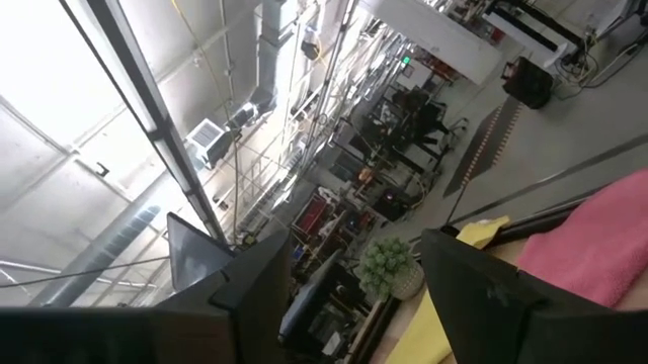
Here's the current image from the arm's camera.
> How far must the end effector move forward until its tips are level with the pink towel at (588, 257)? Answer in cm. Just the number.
20.0
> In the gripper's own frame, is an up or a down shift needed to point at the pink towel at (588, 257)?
down
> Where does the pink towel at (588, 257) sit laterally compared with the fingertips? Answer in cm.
right by 26.8
